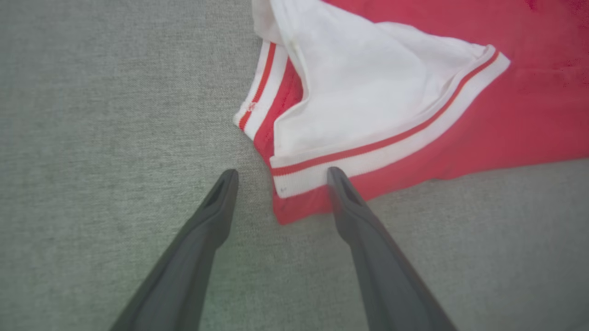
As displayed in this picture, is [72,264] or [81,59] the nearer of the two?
[72,264]

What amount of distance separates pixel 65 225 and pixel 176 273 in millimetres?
88

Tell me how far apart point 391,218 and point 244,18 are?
153 mm

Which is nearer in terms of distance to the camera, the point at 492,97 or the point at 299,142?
the point at 299,142

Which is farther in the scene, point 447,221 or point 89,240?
point 447,221

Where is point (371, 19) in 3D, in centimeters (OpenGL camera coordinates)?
(5.3, 9.5, -15.1)

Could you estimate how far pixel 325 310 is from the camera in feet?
0.364

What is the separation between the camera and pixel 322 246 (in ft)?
0.382

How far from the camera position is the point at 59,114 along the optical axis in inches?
4.52

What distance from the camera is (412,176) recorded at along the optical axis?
0.405ft

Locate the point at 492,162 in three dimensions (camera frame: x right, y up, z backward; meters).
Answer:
(0.126, -0.003, -0.139)

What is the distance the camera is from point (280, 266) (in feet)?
0.368

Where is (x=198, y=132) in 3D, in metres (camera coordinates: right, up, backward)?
(-0.051, 0.014, -0.121)

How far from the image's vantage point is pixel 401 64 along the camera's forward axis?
0.120m

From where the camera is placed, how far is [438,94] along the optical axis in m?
0.129

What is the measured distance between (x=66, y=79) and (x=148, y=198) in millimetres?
87

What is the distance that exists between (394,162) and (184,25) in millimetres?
151

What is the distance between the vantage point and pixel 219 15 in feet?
0.475

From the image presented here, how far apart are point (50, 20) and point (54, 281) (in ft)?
0.512

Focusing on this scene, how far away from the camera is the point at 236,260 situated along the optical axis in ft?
0.360

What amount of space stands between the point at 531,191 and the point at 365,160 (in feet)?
0.402
